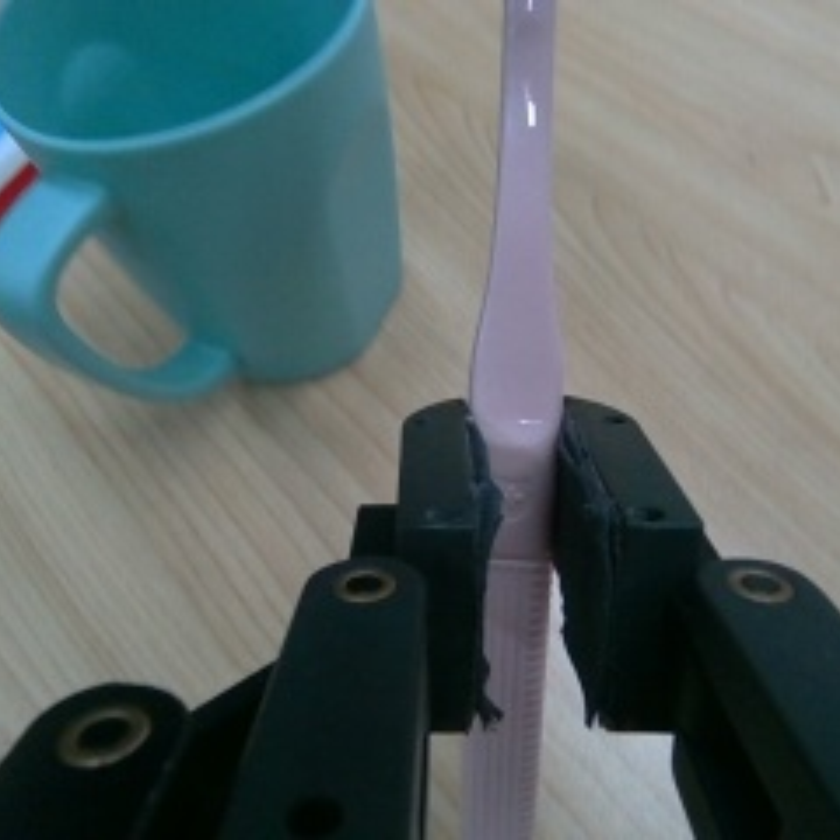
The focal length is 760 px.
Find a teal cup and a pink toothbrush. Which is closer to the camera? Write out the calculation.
Teal cup: at (239, 173), depth ≈ 15.0 cm
Pink toothbrush: at (512, 750), depth ≈ 10.6 cm
Depths: 10.6 < 15.0
Closer to the camera: pink toothbrush
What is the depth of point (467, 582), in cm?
7.6
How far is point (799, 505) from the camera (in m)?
0.20
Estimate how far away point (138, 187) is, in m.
0.15
